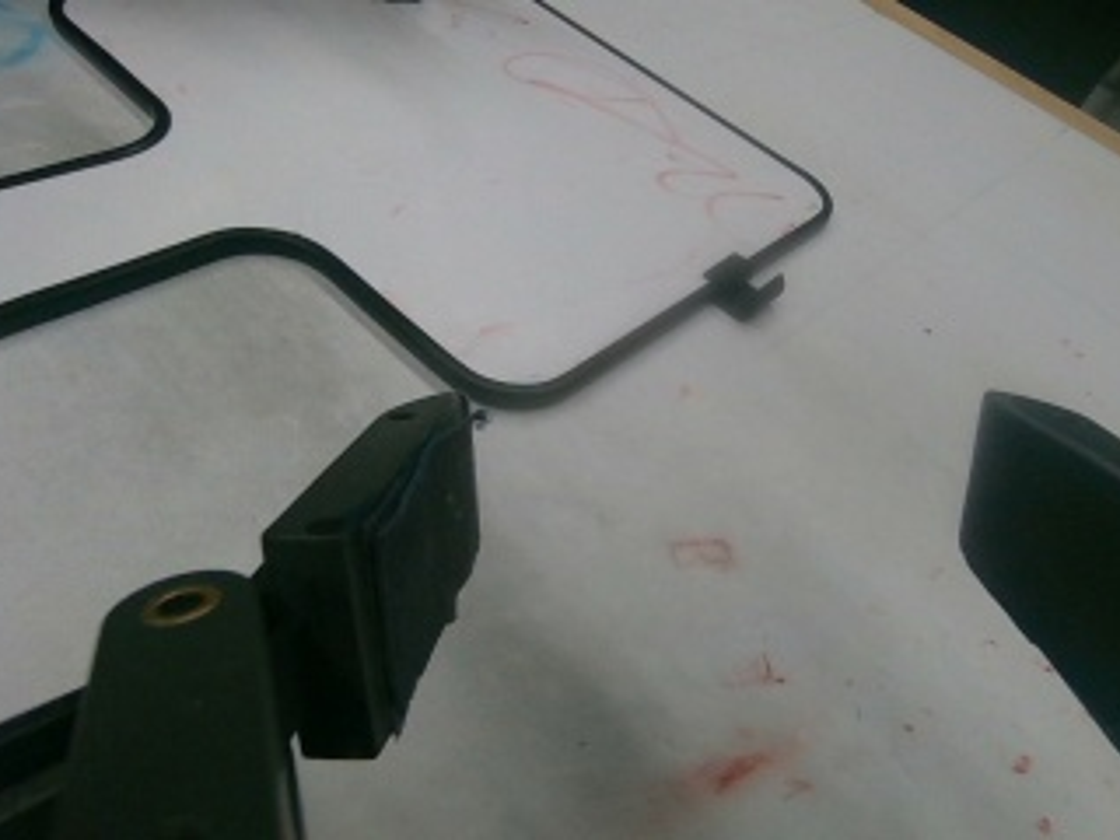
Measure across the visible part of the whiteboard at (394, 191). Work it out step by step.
Physical span ≈ 21.1 cm
Edges: (67, 170), (825, 219)
Apparent span = √((825 − 67)² + (219 − 170)²) = 760 px
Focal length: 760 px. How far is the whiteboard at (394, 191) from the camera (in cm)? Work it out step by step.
Depth = focal length × physical span / apparent span = 760 × 21.1 / 760 = 21.1 cm
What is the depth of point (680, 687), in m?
0.142
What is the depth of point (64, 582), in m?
0.125
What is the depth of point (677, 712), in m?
0.138
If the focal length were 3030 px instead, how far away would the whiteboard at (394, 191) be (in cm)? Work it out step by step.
Depth = focal length × physical span / apparent span = 3030 × 21.1 / 760 = 84.1 cm
